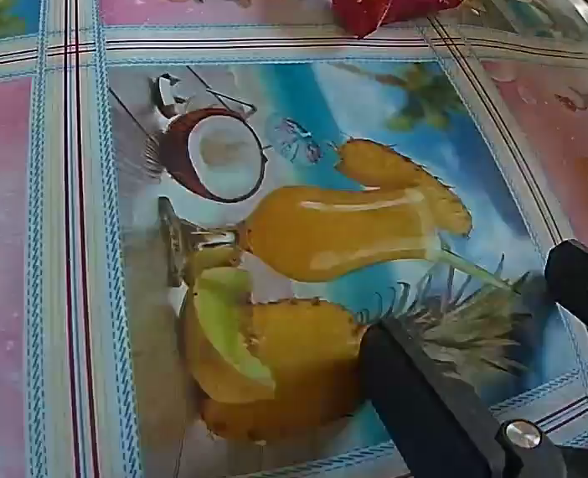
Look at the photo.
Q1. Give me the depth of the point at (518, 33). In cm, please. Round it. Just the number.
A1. 22

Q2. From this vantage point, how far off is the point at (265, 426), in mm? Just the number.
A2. 110

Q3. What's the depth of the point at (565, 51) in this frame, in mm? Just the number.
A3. 230

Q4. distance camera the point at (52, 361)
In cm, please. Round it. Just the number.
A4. 10

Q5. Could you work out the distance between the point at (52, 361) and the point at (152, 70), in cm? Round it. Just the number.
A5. 10

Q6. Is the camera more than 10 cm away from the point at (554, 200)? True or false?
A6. True.

